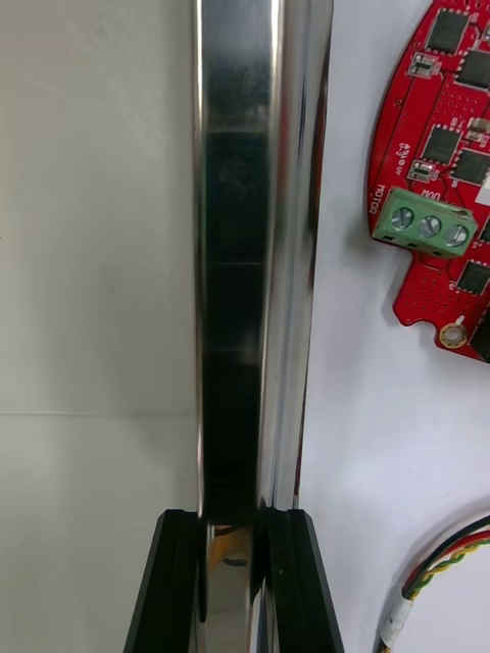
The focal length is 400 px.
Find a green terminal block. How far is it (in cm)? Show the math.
Position in the image: (403, 218)
Opposite edges: (382, 211), (471, 240)
Apparent size = √((471 − 382)² + (240 − 211)²) = 94 px
Real size ≈ 1.6 cm
Depth = focal length × real size / apparent size = 400 × 1.6 / 94 = 6.8 cm
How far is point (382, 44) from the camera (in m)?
0.07
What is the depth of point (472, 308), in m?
0.09
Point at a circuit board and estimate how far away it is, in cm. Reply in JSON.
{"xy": [433, 128], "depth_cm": 7.7}
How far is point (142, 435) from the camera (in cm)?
11.3
